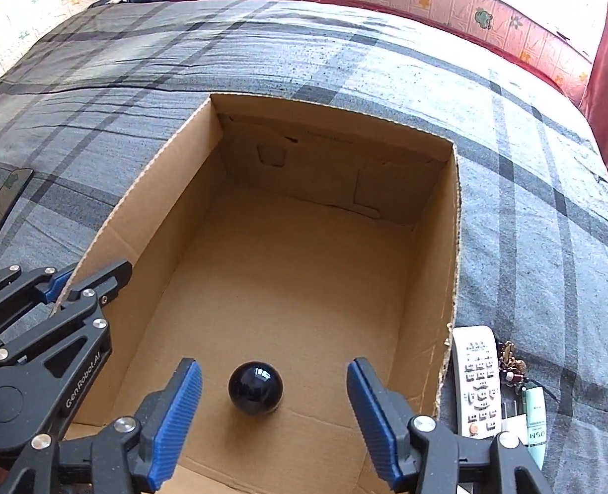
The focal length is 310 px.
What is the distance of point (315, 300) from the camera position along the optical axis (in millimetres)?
260

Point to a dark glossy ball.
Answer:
[256, 386]

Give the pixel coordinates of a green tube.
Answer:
[536,425]

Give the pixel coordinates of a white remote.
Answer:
(478, 375)

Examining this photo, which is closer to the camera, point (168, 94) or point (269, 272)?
point (269, 272)

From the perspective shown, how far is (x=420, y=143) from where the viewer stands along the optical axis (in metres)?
0.227

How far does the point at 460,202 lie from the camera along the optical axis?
179 mm

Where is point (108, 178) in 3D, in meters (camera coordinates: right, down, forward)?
(-0.254, -0.099, 0.338)

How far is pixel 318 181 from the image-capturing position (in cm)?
29.7

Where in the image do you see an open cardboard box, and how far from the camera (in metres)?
(451, 259), 0.170 metres

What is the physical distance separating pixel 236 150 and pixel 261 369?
8.23 inches

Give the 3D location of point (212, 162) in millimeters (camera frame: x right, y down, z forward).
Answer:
(-87, -85, 283)

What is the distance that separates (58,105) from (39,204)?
13.39 inches

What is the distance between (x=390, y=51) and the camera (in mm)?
540

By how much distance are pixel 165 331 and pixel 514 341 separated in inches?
13.30

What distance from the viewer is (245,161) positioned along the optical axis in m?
0.301

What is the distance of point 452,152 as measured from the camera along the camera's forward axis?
0.215m

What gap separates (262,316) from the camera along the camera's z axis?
251 mm

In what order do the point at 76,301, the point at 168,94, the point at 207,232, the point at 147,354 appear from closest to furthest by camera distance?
1. the point at 76,301
2. the point at 147,354
3. the point at 207,232
4. the point at 168,94

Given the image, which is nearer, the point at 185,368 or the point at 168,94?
the point at 185,368

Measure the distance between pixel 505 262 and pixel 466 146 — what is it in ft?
0.627

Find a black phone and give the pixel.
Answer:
(6, 202)

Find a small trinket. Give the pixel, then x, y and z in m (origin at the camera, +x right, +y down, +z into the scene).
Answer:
(509, 363), at (0.201, 0.103, 0.230)
